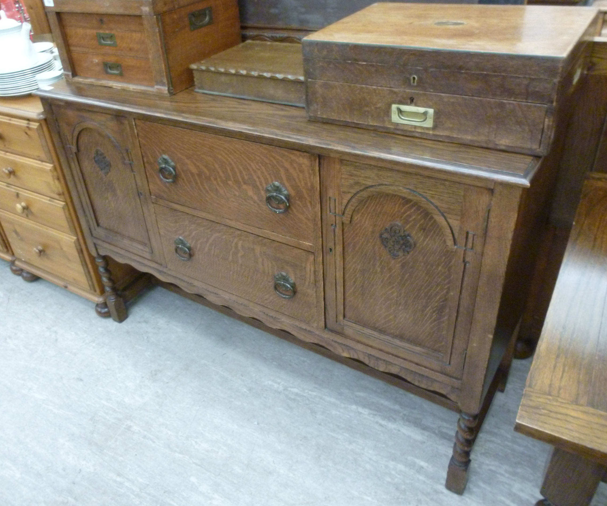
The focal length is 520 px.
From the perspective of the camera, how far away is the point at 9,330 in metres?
2.10

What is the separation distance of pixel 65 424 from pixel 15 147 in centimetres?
98

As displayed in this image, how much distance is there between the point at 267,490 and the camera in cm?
149

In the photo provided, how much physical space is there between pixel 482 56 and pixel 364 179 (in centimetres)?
33

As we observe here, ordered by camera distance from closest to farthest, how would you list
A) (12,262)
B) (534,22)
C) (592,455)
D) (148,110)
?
(592,455)
(534,22)
(148,110)
(12,262)

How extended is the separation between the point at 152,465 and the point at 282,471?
15.4 inches

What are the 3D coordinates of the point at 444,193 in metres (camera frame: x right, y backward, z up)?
(0.28, -1.04, 0.12)

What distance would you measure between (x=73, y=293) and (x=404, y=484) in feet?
5.21

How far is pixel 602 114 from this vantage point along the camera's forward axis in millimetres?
1312

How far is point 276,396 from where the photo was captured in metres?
1.77

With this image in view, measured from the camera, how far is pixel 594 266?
0.99 metres

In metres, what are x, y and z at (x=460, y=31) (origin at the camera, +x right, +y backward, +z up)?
(0.32, -1.08, 0.46)

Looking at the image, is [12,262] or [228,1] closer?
[228,1]

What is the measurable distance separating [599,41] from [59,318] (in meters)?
2.07

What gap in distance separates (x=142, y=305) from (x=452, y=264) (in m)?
1.48

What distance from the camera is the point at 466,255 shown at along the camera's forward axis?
3.53ft

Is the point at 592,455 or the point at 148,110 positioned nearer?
the point at 592,455

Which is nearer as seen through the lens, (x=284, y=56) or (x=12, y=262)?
(x=284, y=56)

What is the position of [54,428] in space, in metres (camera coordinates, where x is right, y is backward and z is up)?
(-0.80, -1.69, -0.57)

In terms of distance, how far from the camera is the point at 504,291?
111cm

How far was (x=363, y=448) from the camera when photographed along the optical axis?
5.22 ft

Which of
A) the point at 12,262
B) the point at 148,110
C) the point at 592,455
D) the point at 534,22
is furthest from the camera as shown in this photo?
the point at 12,262

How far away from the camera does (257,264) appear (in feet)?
4.83
